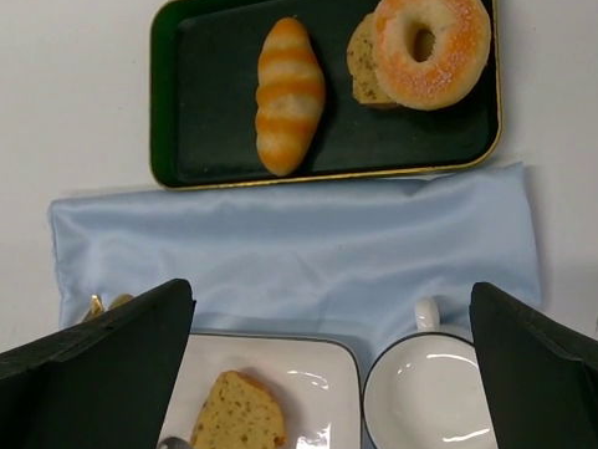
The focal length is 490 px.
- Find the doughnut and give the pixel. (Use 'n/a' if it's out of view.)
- (437, 36)
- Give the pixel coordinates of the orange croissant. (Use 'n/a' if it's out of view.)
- (289, 93)
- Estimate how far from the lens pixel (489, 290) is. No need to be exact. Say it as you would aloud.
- one hundred twenty-eight millimetres
